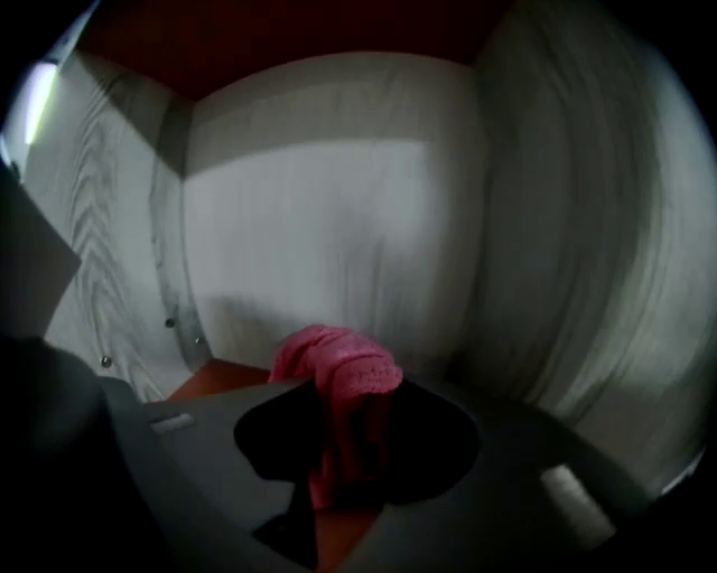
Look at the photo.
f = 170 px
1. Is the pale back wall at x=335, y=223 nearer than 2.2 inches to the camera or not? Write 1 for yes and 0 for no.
0
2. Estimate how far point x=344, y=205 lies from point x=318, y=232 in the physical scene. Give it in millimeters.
24 millimeters
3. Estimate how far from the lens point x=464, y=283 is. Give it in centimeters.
10.9 centimeters
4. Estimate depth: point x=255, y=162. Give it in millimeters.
95 millimeters
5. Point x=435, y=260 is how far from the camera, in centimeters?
10.8 centimeters
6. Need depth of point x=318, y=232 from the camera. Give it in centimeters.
10.9 centimeters
